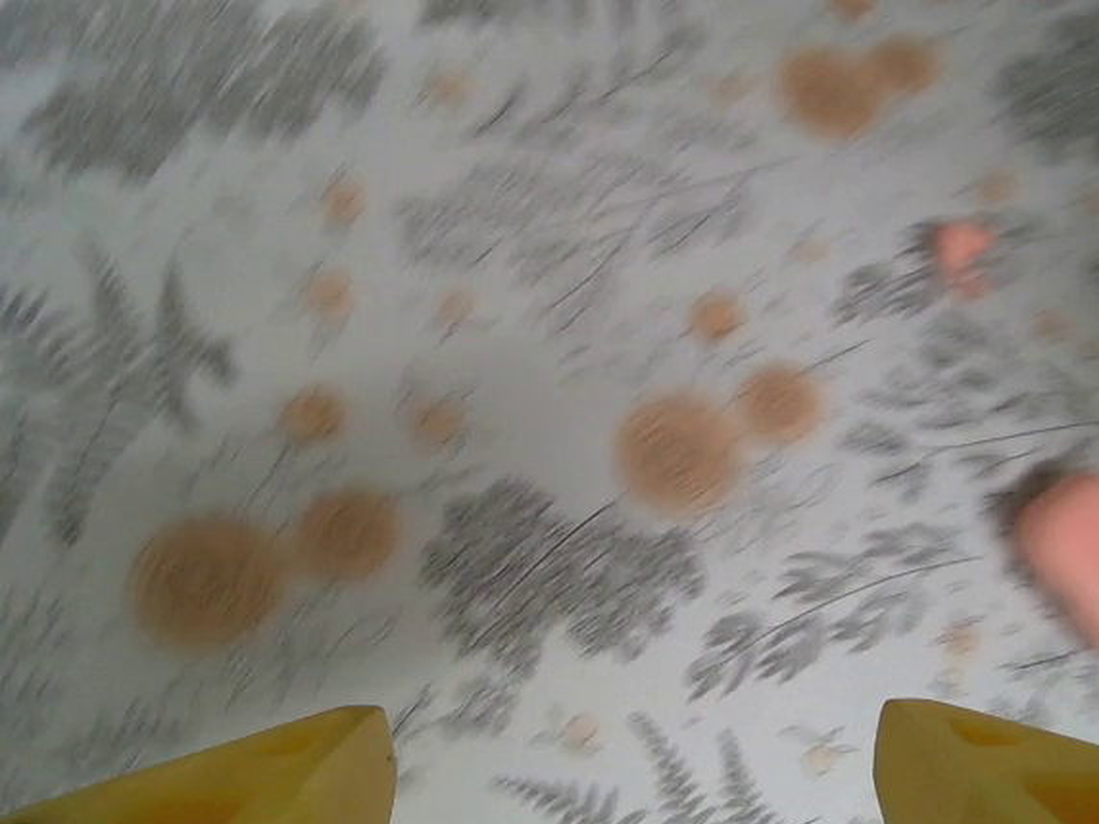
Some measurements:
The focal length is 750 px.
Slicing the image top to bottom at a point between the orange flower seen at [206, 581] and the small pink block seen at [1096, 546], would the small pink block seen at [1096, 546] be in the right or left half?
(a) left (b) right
b
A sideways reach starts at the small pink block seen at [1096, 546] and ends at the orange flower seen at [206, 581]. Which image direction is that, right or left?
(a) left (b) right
a
